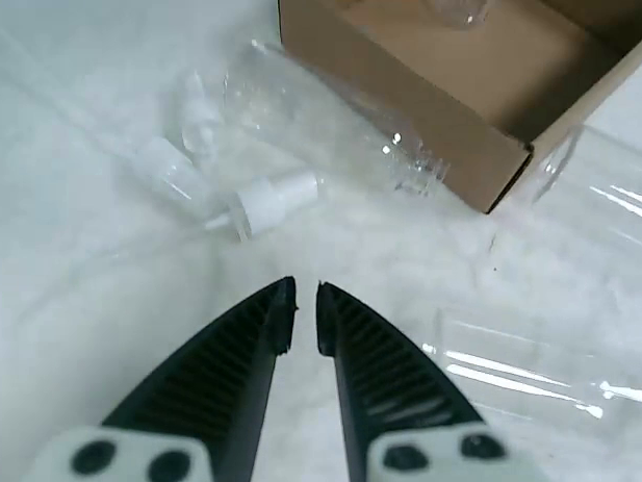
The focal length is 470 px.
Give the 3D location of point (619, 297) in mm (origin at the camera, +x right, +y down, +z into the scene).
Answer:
(144, 27, 226)

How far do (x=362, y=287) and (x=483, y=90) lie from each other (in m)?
0.149

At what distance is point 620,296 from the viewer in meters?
0.226

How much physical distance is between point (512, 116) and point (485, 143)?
84 millimetres

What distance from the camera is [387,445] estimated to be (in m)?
0.078

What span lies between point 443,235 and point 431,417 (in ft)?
0.512

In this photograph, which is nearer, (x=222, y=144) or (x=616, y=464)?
(x=616, y=464)

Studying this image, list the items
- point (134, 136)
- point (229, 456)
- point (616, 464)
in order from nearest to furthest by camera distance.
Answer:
point (229, 456) < point (616, 464) < point (134, 136)

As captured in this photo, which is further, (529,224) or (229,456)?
(529,224)

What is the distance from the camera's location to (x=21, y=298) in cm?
20.6

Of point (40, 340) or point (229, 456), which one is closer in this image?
point (229, 456)

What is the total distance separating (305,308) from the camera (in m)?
0.212

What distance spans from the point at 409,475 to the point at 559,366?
166 millimetres

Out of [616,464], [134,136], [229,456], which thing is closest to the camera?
[229,456]

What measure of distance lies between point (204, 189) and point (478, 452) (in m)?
0.190

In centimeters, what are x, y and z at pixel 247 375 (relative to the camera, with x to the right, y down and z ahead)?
(-1.6, 2.9, 10.0)

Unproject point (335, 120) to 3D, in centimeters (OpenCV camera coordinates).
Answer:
(0.8, -6.6, 25.6)

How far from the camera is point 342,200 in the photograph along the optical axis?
237 mm

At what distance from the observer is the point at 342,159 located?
24.7cm

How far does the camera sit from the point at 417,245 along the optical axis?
22.9 cm

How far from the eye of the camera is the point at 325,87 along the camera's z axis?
0.867 ft

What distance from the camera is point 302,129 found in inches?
9.89

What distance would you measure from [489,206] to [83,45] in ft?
0.779
